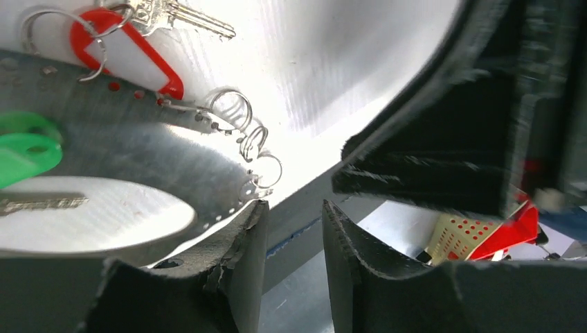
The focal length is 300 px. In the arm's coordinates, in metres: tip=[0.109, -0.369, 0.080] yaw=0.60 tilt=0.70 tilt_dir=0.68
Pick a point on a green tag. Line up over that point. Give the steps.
Green tag: pixel (31, 154)
Going straight down, the gripper lands at: (238, 150)
Error right in the picture ≈ -0.081 m
Error up in the picture ≈ 0.045 m
Picture right, in the arm's axes = (cos(yaw), sin(yaw)) = (cos(0.60), sin(0.60)) = (0.825, 0.565)
Picture up, in the arm's axes = (-sin(yaw), cos(yaw)) = (-0.565, 0.825)
Move = error right × picture right + error up × picture up = -0.081 × (0.825, 0.565) + 0.045 × (-0.565, 0.825) = (-0.092, -0.009) m
Goal = tip + move = (0.109, -0.369) + (-0.092, -0.009) = (0.017, -0.378) m
Length of the move = √((-0.092)² + (-0.009)²) = 0.092 m
Lined up before moving (within 0.02 m)? 0.092 ≥ 0.02, so no
